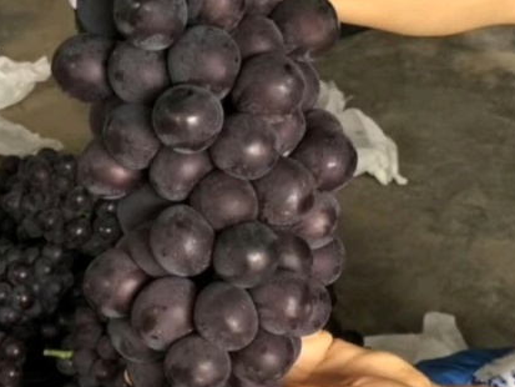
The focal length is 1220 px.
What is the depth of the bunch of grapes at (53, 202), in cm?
196.9
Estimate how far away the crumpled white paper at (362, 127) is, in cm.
256.6
